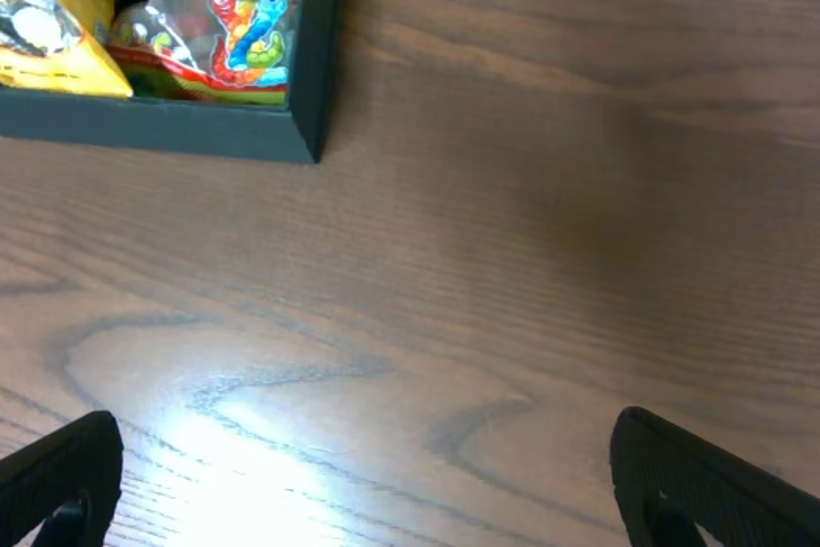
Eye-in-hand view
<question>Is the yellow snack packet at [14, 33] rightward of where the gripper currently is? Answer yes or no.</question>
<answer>no</answer>
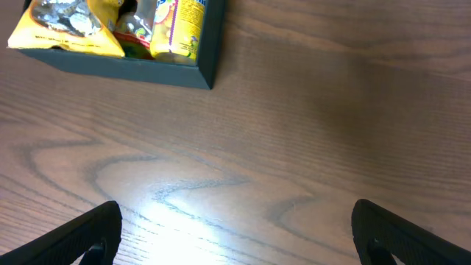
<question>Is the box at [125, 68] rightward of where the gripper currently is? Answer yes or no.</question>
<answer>no</answer>
